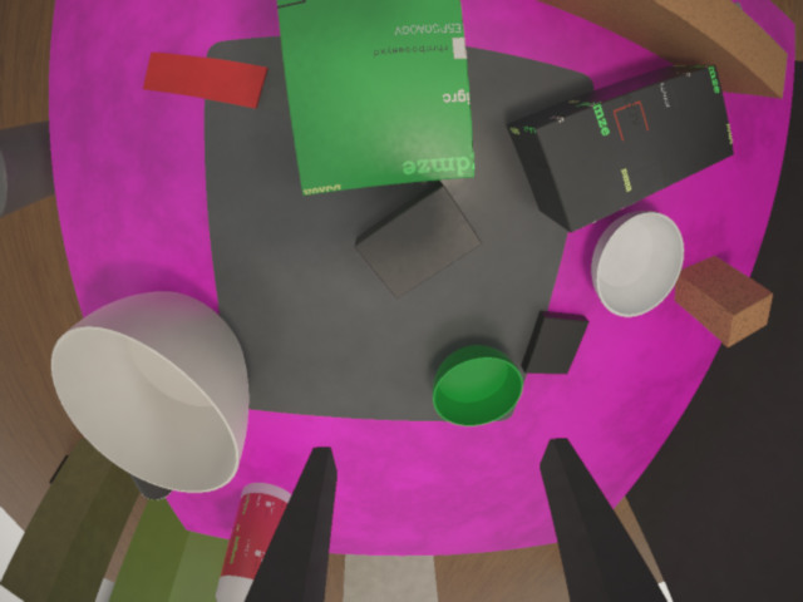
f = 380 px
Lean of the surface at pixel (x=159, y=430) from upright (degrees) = 15
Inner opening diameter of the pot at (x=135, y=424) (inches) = 6.5
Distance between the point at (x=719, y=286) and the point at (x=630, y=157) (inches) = 6.6
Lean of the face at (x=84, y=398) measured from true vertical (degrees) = 6
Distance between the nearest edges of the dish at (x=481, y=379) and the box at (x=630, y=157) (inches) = 4.3
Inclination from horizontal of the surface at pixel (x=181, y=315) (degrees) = 77
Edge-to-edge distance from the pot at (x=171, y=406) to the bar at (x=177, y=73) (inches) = 5.7
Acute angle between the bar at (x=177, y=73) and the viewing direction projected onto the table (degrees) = 67
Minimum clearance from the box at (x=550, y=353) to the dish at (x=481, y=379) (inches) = 0.4
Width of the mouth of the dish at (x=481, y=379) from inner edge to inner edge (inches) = 2.8
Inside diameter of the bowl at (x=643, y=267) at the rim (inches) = 3.3
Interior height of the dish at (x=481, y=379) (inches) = 0.9
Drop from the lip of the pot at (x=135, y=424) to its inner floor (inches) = 3.5
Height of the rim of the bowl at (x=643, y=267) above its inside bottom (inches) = 1.0
